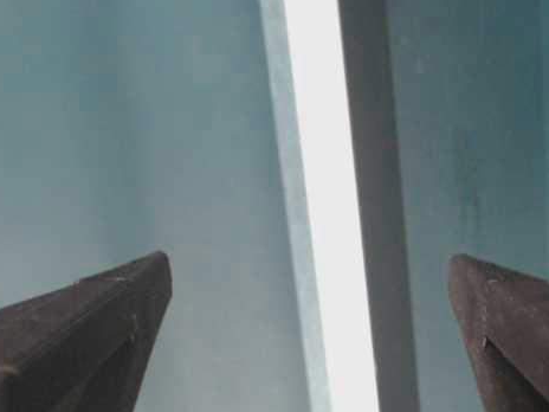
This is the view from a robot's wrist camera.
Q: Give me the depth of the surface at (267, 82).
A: Approx. 10.3 in.
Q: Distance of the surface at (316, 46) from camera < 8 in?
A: No.
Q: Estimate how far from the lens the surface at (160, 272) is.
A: Approx. 5.8 in.
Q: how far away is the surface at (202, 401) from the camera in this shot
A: Approx. 11.5 in.
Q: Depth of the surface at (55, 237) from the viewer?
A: Approx. 11.0 in.
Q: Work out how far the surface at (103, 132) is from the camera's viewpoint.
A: Approx. 10.6 in.
